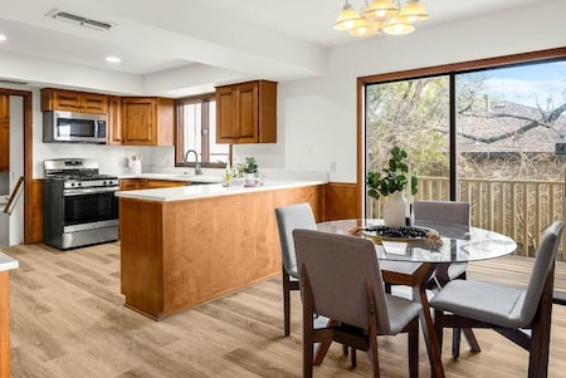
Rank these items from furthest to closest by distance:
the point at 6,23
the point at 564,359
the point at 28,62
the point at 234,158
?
the point at 234,158, the point at 28,62, the point at 6,23, the point at 564,359

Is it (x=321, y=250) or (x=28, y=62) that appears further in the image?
(x=28, y=62)

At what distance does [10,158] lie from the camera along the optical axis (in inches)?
212

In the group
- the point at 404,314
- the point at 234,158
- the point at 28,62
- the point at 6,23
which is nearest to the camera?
the point at 404,314

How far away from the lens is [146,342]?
8.68 feet

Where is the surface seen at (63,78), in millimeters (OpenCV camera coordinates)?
(-2731, -1377, 4803)

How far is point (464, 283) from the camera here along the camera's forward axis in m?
2.41

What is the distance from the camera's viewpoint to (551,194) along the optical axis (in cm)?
440

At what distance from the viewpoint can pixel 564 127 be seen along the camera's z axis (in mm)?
3565

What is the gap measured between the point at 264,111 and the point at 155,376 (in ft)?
10.7

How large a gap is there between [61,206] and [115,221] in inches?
30.2

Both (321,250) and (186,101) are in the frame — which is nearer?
(321,250)

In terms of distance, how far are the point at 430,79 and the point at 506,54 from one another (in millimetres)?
814

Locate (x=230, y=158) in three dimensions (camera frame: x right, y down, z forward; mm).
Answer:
(-726, -420, 5510)

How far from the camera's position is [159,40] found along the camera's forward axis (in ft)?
10.2

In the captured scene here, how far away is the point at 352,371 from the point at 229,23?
109 inches

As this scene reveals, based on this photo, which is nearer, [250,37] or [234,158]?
[250,37]

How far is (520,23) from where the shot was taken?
11.2 feet

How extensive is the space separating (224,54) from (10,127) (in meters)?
3.77

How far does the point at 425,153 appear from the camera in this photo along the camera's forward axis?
483cm

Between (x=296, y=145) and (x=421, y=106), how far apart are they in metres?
1.49

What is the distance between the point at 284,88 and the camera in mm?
4918

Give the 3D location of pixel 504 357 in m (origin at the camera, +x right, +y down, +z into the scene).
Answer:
(1.32, 1.00, 2.59)
